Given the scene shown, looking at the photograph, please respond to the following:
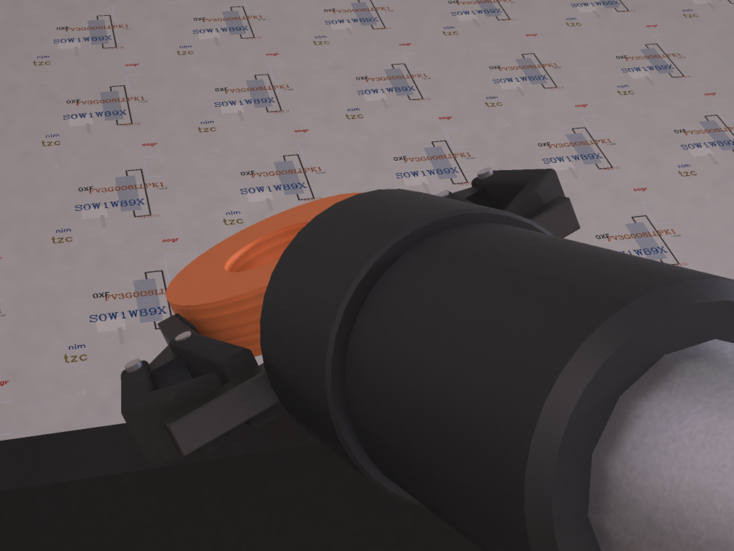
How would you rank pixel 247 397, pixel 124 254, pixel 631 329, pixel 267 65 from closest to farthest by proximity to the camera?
pixel 631 329, pixel 247 397, pixel 124 254, pixel 267 65

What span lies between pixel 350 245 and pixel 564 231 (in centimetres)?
7.9

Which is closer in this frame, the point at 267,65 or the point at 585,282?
the point at 585,282

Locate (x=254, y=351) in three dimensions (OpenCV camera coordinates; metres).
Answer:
(-0.032, 0.021, 0.349)

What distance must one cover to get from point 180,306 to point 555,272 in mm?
171

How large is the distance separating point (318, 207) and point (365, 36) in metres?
2.198

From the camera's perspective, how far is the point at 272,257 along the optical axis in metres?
0.391

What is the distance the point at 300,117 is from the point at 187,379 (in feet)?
6.552

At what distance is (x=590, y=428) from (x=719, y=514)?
2.9cm

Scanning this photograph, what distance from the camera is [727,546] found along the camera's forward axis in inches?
6.14

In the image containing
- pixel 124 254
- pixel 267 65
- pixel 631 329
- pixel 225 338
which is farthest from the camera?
pixel 267 65

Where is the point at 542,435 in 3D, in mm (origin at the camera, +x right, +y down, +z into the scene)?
(26, 24, 183)

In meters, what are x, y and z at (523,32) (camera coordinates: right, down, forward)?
(0.330, -0.511, 2.597)

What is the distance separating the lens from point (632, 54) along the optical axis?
2.554 m

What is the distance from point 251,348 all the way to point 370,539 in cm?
10.6

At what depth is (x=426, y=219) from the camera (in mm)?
256

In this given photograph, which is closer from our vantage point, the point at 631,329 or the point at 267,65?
the point at 631,329

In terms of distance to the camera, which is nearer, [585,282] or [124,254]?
[585,282]

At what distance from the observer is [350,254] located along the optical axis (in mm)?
261

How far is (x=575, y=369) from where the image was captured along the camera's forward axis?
18.3 cm

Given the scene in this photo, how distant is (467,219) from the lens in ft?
0.850

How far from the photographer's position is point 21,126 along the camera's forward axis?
7.265 ft

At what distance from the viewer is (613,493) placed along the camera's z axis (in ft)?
0.588
